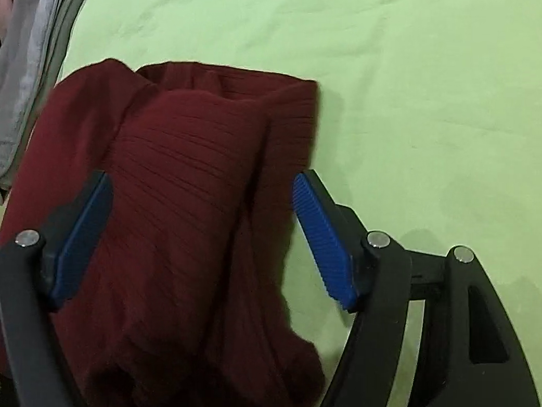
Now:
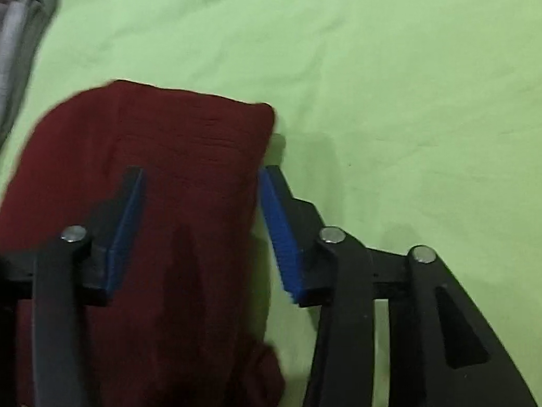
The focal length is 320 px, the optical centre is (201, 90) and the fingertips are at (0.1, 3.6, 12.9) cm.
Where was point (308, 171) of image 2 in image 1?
[368, 151]
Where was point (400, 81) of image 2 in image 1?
[466, 58]
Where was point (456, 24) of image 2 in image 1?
[522, 2]
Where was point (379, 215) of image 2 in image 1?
[440, 202]
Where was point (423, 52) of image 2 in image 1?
[489, 29]
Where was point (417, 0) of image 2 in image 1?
out of view
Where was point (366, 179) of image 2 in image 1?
[427, 162]
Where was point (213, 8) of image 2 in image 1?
out of view
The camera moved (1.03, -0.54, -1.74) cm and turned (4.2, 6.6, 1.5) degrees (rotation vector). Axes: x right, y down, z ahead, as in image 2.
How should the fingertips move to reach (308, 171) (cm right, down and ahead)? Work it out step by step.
In image 1: (368, 151)
Lens distortion: too large to triangulate
Estimated depth ≈ 17.7 cm
Right of the camera ≈ 6.3 cm
Down from the camera ≈ 4.8 cm
From the fingertips = (right, down, depth) - fingertips = (6.3, 4.8, 17.7) - (0.1, 3.6, 12.9) = (6.2, 1.2, 4.8) cm
Is that point where the fingertips would close? no
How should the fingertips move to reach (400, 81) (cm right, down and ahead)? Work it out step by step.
In image 1: (466, 58)
Lens distortion: too large to triangulate
Estimated depth ≈ 15.9 cm
Right of the camera ≈ 11.5 cm
Down from the camera ≈ -0.5 cm
From the fingertips = (right, down, depth) - fingertips = (11.5, -0.5, 15.9) - (0.1, 3.6, 12.9) = (11.4, -4.1, 3.0) cm
Is that point where the fingertips would close? no
